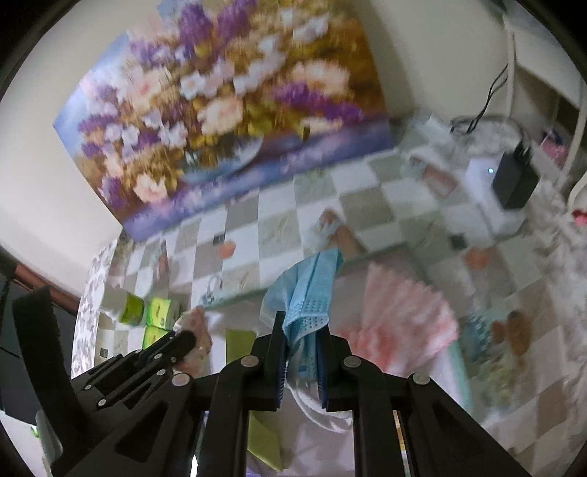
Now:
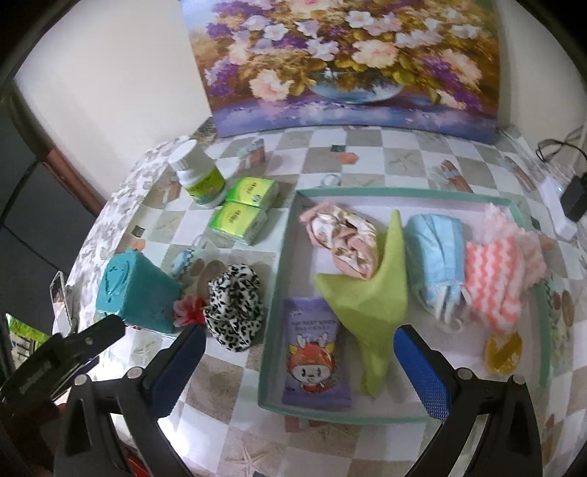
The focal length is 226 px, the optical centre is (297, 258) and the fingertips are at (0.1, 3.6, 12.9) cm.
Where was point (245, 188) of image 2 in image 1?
[155, 311]
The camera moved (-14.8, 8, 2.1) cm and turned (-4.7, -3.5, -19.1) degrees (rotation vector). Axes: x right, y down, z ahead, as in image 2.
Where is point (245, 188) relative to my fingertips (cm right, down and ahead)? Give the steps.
Same point in image 1: (155, 311)
Lens distortion: too large to triangulate
Estimated depth: about 29.5 cm
Right of the camera: about -7.1 cm
Down from the camera: about -9.6 cm
From the fingertips = (right, down, depth) - fingertips = (-7.1, -9.6, 29.5) - (0.1, 3.6, 12.9) = (-7.2, -13.2, 16.6) cm
Between the fingers? no
